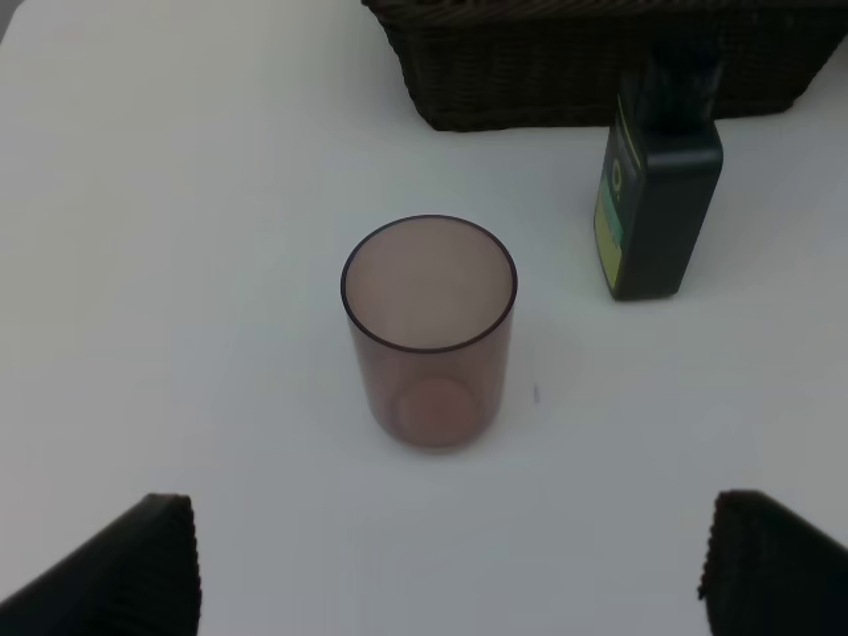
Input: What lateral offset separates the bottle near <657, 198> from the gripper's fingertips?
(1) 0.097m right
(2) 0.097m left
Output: (1)
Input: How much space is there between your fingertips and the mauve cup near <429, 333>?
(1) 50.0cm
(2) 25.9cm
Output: (2)
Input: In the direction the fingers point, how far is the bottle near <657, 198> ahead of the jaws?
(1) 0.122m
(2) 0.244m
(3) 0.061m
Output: (2)
